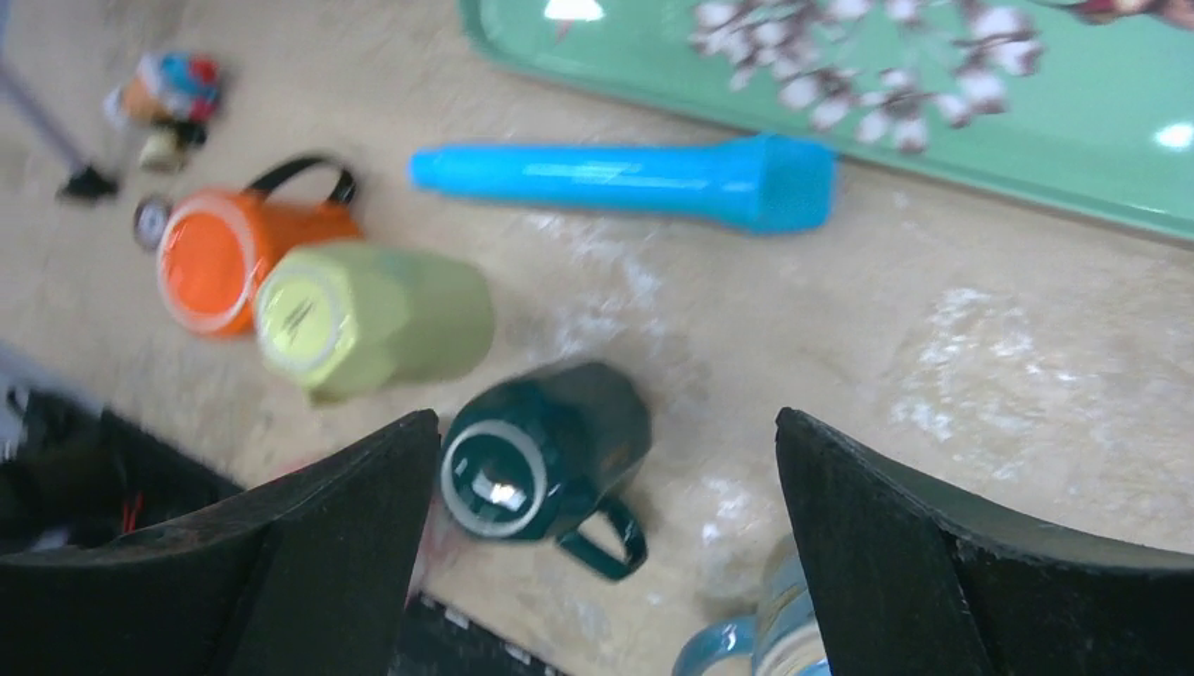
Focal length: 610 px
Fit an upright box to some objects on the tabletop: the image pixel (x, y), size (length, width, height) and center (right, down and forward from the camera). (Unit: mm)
1. light green cup: [342, 318], [73, 70, 111], [-109, -10, 333] mm

